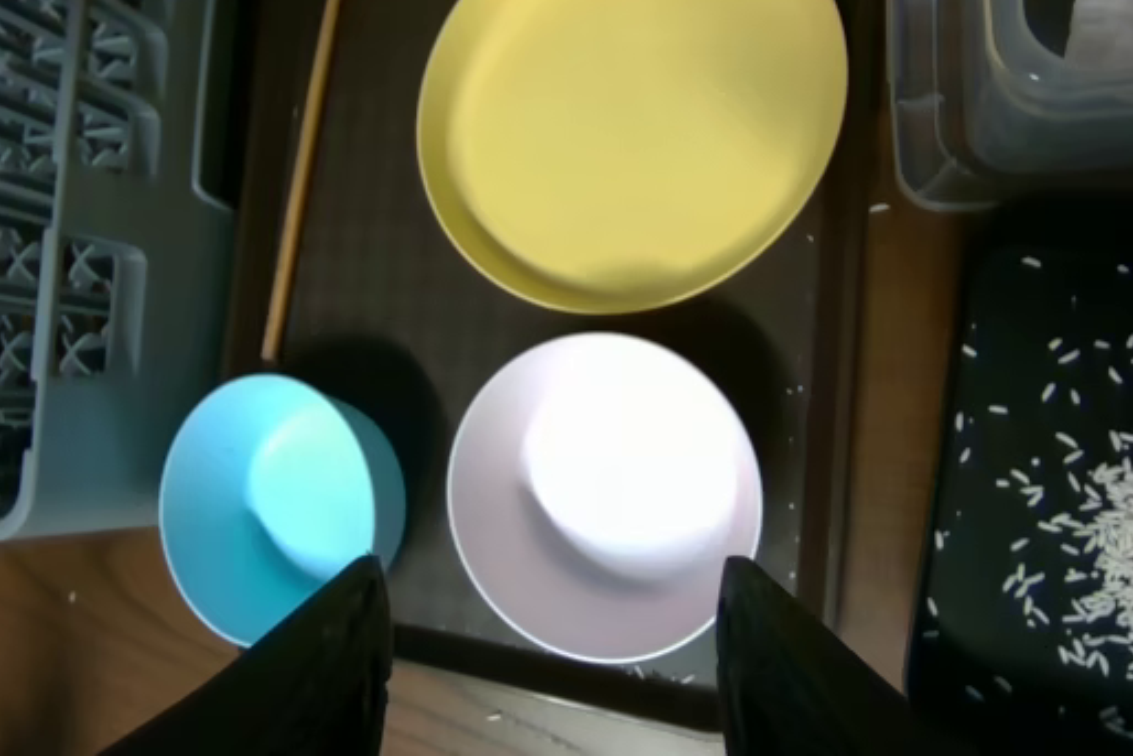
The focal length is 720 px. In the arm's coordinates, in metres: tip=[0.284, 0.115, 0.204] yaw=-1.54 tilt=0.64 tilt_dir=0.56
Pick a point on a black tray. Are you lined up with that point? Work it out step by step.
Black tray: pixel (1072, 300)
Going straight down, the gripper lands at: (725, 499)
Gap right in the image ≈ 0.122 m
Gap up in the image ≈ 0.074 m
Image right, in the arm's axes = (cos(yaw), sin(yaw)) = (cos(-1.54), sin(-1.54)) = (0.031, -1.000)
Image up, in the arm's axes = (-sin(yaw), cos(yaw)) = (1.000, 0.031)
Move = gap right · image right + gap up · image up = 0.122 · (0.031, -1.000) + 0.074 · (1.000, 0.031) = (0.078, -0.120) m
New position = tip + move = (0.284, 0.115) + (0.078, -0.120) = (0.362, -0.005) m
Length of the move = √(0.078² + (-0.120)²) = 0.143 m
Lined up (within 0.02 m)? 0.143 ≥ 0.02, so no
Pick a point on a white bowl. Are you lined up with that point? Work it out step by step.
White bowl: pixel (558, 565)
Going straight down, the gripper lands at: (725, 499)
Gap right in the image ≈ -0.071 m
Gap up in the image ≈ -0.031 m
Image right, in the arm's axes = (cos(yaw), sin(yaw)) = (cos(-1.54), sin(-1.54)) = (0.031, -1.000)
Image up, in the arm's axes = (-sin(yaw), cos(yaw)) = (1.000, 0.031)
Move = gap right · image right + gap up · image up = -0.071 · (0.031, -1.000) + (-0.031) · (1.000, 0.031) = (-0.033, 0.070) m
New position = tip + move = (0.284, 0.115) + (-0.033, 0.070) = (0.251, 0.185) m
Length of the move = √((-0.033)² + 0.070²) = 0.077 m
Lined up (within 0.02 m)? 0.077 ≥ 0.02, so no
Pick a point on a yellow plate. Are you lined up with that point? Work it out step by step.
Yellow plate: pixel (631, 98)
Going straight down, the gripper lands at: (725, 499)
Gap right in the image ≈ -0.038 m
Gap up in the image ≈ 0.173 m
Image right, in the arm's axes = (cos(yaw), sin(yaw)) = (cos(-1.54), sin(-1.54)) = (0.031, -1.000)
Image up, in the arm's axes = (-sin(yaw), cos(yaw)) = (1.000, 0.031)
Move = gap right · image right + gap up · image up = -0.038 · (0.031, -1.000) + 0.173 · (1.000, 0.031) = (0.172, 0.043) m
New position = tip + move = (0.284, 0.115) + (0.172, 0.043) = (0.456, 0.158) m
Length of the move = √(0.172² + 0.043²) = 0.177 m
Lined up (within 0.02 m)? 0.177 ≥ 0.02, so no
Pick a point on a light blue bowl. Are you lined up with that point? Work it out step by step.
Light blue bowl: pixel (283, 479)
Going straight down, the gripper lands at: (725, 499)
Gap right in the image ≈ -0.221 m
Gap up in the image ≈ 0.002 m
Image right, in the arm's axes = (cos(yaw), sin(yaw)) = (cos(-1.54), sin(-1.54)) = (0.031, -1.000)
Image up, in the arm's axes = (-sin(yaw), cos(yaw)) = (1.000, 0.031)
Move = gap right · image right + gap up · image up = -0.221 · (0.031, -1.000) + 0.002 · (1.000, 0.031) = (-0.005, 0.221) m
New position = tip + move = (0.284, 0.115) + (-0.005, 0.221) = (0.279, 0.336) m
Length of the move = √((-0.005)² + 0.221²) = 0.221 m
Lined up (within 0.02 m)? 0.221 ≥ 0.02, so no
